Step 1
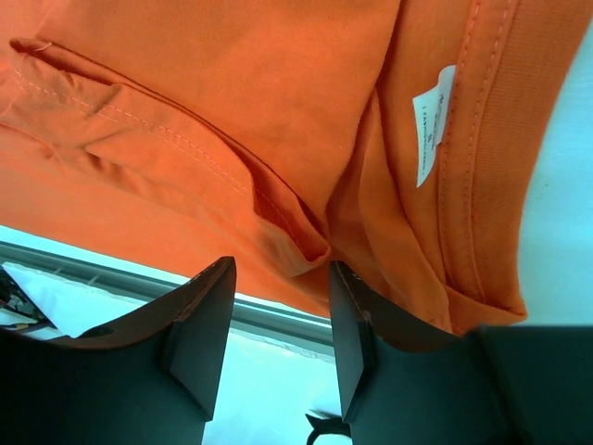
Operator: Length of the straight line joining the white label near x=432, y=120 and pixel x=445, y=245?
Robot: 6.1 centimetres
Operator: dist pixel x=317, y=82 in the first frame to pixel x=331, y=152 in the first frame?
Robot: 2.6 centimetres
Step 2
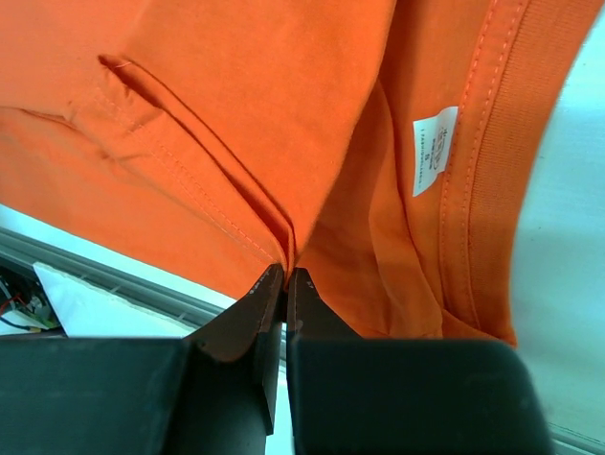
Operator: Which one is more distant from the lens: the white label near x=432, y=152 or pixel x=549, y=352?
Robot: pixel x=549, y=352
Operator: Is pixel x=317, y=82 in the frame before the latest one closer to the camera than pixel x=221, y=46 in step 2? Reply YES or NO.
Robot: YES
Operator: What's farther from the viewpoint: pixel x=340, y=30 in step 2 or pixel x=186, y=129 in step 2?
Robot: pixel x=186, y=129 in step 2
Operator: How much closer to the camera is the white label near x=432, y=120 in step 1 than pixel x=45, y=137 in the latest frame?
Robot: 18.3 centimetres
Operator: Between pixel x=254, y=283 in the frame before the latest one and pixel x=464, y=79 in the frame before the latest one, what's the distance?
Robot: 15.2 centimetres
